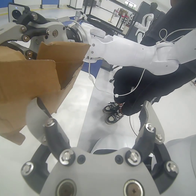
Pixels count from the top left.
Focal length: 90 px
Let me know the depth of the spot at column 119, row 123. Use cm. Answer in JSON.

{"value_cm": 124.3}

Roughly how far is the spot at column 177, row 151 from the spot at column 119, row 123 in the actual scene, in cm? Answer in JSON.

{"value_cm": 103.3}

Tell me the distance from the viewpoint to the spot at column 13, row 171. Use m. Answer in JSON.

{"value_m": 0.209}

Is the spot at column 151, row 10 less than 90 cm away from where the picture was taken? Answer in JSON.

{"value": false}

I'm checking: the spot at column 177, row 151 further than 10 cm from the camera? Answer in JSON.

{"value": true}

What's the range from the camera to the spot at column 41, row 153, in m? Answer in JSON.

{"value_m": 0.073}

